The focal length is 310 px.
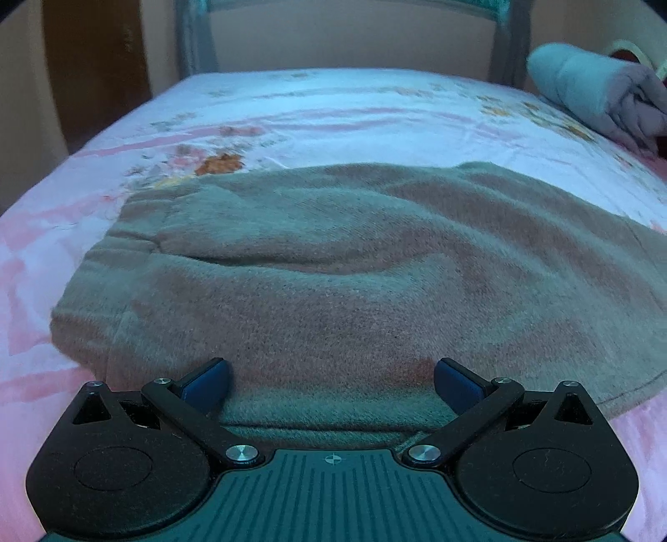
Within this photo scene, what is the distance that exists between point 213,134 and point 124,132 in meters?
0.264

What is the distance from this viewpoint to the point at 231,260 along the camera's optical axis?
0.561ft

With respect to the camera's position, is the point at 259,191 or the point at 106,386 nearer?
the point at 106,386

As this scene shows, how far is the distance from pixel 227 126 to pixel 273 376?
16.96 inches

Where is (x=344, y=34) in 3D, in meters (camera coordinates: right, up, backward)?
(0.051, 1.286, -1.190)

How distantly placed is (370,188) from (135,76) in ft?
6.103

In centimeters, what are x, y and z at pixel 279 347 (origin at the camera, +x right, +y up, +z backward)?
(-2.5, -2.7, -13.8)

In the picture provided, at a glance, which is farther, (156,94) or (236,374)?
(156,94)

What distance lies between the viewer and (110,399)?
0.232ft

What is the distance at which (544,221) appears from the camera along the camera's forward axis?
0.694 ft

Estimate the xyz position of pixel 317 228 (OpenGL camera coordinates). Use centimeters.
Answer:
(-1.1, 3.7, -18.9)

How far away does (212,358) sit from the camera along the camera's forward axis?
0.125 metres

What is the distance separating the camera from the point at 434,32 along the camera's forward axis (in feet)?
3.852

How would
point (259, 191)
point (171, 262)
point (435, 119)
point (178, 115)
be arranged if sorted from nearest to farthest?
point (171, 262), point (259, 191), point (435, 119), point (178, 115)

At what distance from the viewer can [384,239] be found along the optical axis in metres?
0.186

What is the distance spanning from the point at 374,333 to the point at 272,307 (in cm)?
5.0

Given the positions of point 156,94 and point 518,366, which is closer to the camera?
point 518,366

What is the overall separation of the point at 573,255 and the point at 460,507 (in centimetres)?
23.4

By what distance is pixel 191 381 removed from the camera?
0.098 meters

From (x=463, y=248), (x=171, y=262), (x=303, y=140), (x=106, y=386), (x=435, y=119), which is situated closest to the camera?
(x=106, y=386)

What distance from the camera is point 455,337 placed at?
0.476 ft

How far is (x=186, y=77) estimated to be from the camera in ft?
3.781

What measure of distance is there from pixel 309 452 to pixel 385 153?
33.2cm
